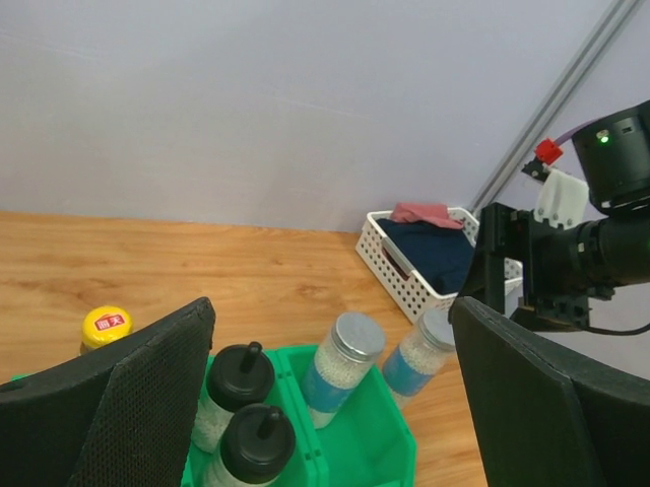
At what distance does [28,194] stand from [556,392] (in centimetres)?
68.1

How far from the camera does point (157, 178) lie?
2.111 ft

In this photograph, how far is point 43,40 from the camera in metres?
0.483

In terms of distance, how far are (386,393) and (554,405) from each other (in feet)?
1.444

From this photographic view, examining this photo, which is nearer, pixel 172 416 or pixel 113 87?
pixel 172 416

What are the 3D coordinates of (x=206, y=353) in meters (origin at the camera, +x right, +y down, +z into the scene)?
(-0.037, 0.034, 0.137)

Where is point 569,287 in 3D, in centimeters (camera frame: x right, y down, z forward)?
(20.6, 3.7, 36.2)

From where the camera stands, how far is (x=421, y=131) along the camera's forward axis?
0.755 metres

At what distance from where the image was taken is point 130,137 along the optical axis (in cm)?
58.9

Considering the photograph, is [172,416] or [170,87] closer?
[172,416]

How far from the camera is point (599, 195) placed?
0.325 metres

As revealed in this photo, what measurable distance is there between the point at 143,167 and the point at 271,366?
36.2 centimetres

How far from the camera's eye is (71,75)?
515 mm

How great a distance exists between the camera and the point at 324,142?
2.302ft

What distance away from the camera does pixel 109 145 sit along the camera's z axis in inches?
23.10

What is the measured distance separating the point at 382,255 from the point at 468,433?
0.309 metres

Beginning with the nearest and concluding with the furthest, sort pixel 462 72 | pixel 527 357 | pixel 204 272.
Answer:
pixel 527 357
pixel 204 272
pixel 462 72

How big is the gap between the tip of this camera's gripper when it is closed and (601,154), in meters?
0.276

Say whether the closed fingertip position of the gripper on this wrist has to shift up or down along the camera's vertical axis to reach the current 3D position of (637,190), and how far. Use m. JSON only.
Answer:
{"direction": "up", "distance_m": 0.058}

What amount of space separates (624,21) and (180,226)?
2.632 ft

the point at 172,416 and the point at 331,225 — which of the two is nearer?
the point at 172,416

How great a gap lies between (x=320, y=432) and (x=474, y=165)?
1.952 feet

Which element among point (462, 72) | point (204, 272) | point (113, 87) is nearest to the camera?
point (113, 87)

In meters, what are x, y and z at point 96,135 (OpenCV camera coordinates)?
(-0.294, -0.140, 0.573)

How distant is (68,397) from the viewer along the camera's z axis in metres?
0.066

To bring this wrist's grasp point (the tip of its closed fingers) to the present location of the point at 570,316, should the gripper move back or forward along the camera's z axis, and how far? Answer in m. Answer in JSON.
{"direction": "forward", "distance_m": 0.228}

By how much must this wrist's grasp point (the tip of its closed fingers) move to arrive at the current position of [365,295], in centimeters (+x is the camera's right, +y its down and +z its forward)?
(6.4, 6.9, 59.2)
